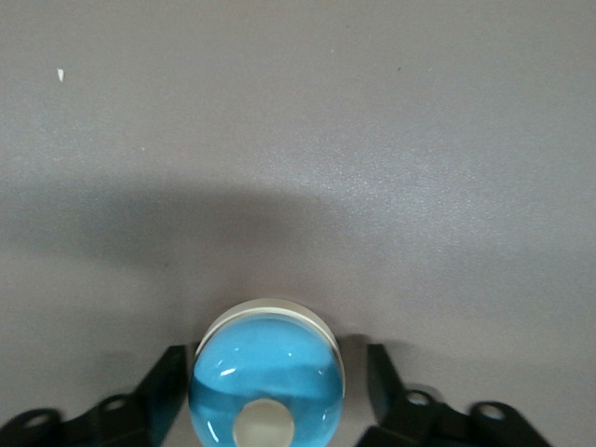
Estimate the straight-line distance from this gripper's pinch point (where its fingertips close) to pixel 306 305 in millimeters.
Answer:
30

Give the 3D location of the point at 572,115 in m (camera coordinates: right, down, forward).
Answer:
(0.116, -0.047, 0.152)

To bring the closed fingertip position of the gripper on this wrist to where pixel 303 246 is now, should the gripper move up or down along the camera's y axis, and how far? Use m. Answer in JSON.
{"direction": "up", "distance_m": 0.051}

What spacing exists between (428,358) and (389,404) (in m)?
0.048

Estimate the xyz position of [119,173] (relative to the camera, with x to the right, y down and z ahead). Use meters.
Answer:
(-0.076, -0.022, 0.151)

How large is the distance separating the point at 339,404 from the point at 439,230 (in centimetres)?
8.1

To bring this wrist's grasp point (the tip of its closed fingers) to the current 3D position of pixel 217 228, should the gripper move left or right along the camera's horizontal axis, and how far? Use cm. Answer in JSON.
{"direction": "left", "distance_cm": 2.4}

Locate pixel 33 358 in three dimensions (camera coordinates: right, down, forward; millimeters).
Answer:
(-114, 57, 153)

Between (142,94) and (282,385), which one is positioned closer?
(282,385)

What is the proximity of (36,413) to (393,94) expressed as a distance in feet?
0.539

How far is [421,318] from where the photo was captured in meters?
0.155

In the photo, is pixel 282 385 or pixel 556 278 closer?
pixel 282 385

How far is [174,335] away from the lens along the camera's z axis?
0.154 metres

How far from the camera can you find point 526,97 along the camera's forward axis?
0.152 metres

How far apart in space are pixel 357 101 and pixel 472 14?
0.061 m

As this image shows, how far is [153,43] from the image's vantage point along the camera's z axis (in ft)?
0.489

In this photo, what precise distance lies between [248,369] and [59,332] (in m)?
0.091

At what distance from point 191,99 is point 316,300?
100mm

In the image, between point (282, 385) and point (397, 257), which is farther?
point (397, 257)

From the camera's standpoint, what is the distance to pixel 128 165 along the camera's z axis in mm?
151

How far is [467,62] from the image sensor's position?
0.495ft

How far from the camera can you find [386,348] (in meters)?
0.155

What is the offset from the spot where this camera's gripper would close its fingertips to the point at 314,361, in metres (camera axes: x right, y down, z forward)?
(0.016, -0.012, -0.037)

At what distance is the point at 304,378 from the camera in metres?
0.123

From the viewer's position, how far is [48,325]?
0.502 feet
